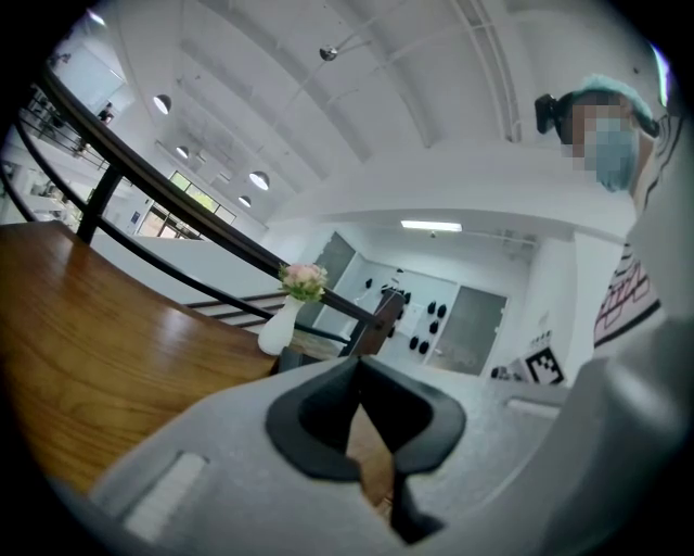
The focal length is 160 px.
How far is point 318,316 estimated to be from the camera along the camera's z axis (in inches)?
163.40

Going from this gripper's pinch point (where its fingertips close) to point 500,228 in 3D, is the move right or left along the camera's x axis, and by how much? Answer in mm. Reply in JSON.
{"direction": "right", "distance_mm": 1395}

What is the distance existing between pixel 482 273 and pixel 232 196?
7682 mm

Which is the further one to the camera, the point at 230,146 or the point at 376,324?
the point at 230,146

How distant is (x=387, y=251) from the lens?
452.2cm

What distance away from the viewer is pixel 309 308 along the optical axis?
3.951 meters

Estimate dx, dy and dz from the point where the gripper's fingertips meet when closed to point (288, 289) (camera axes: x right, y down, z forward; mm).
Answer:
(-213, -13, 390)

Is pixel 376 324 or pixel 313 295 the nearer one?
pixel 313 295

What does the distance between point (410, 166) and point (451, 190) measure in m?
1.052

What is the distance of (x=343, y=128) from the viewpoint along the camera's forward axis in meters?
2.768

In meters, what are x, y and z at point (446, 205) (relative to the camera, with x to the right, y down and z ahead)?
(0.944, -0.727, 1.481)

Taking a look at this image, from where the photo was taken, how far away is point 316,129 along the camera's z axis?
295.2cm

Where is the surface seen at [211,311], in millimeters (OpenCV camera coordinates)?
(-1817, 441, 1706)

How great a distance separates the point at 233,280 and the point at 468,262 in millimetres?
4219

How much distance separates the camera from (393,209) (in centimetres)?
195.8

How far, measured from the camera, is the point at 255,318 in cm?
209.1

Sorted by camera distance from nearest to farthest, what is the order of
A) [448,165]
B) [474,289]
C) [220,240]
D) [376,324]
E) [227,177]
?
[220,240] → [376,324] → [448,165] → [474,289] → [227,177]

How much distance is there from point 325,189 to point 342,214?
162.5 cm

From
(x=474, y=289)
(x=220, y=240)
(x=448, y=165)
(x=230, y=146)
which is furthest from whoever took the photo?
(x=230, y=146)

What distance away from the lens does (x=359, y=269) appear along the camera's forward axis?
15.946 ft

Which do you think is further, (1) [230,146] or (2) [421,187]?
(1) [230,146]

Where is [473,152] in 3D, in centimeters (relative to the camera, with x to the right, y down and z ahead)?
(157.2, -163.7, 157.1)

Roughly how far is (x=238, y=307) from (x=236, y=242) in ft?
0.867

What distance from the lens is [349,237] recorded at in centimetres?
439.1

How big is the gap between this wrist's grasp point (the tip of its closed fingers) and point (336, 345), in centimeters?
417.4

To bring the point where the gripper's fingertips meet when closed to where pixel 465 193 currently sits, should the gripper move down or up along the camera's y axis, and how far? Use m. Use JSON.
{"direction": "up", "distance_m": 0.904}

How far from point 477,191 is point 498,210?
344 millimetres
